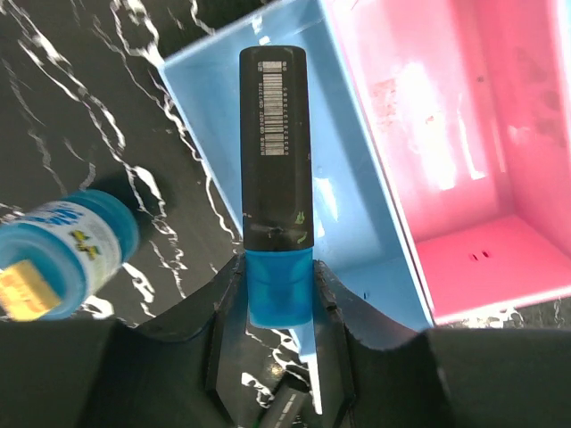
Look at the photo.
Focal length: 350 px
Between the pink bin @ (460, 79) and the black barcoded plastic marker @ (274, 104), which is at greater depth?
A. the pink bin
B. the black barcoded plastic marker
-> A. the pink bin
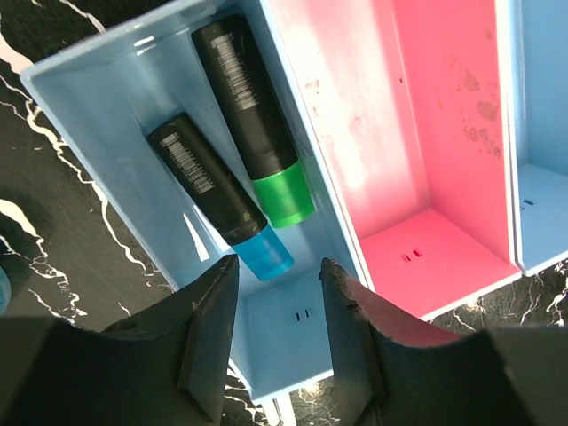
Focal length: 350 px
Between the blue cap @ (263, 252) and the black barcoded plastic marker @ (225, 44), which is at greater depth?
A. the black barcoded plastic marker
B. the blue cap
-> B. the blue cap
